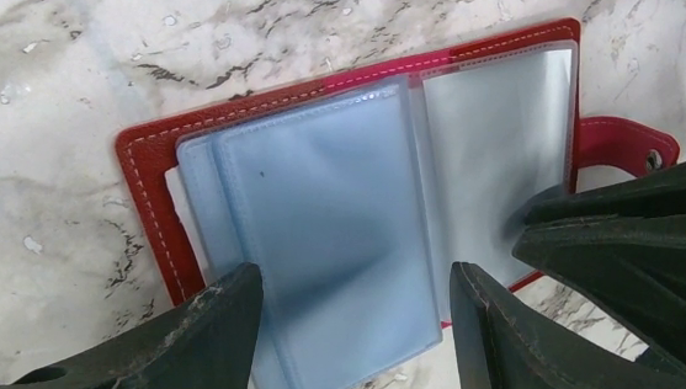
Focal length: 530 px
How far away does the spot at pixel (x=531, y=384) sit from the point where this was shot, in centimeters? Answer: 7.1 cm
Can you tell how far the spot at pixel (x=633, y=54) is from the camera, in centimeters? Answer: 21.6 cm
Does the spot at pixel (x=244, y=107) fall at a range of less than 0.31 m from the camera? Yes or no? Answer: Yes
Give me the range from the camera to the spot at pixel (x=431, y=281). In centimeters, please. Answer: 18.7 cm
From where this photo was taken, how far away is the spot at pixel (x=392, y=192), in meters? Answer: 0.170 m
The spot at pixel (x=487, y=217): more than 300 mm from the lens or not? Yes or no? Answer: No
